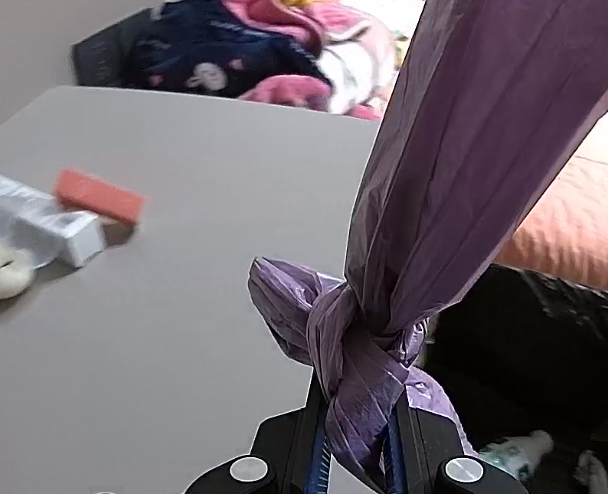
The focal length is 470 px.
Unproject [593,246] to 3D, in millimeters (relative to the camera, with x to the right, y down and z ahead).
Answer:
(519, -8, 738)

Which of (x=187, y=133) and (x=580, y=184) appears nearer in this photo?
(x=187, y=133)

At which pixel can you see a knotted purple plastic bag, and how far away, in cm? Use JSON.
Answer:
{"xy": [496, 124], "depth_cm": 6.2}

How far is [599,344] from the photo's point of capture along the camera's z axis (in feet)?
1.255

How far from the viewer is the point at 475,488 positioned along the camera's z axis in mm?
65

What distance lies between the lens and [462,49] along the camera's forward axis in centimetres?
6.0

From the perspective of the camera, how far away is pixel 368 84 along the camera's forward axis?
86.7 centimetres

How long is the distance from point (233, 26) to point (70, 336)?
49.1 centimetres

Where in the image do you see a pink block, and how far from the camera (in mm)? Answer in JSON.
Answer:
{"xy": [98, 197], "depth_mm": 292}

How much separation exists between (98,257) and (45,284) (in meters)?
0.041

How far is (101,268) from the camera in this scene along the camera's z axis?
0.287m

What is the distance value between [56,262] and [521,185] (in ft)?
0.997

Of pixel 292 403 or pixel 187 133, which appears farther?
pixel 187 133

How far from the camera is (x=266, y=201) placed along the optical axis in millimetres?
334

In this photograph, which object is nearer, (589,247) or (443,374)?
(443,374)

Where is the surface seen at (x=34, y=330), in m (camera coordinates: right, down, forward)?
(-0.165, 0.047, 0.250)

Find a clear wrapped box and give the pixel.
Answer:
(51,224)

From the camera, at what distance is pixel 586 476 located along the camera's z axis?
16.39 inches

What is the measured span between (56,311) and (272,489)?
23.9 centimetres

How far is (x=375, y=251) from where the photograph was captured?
3.21 inches
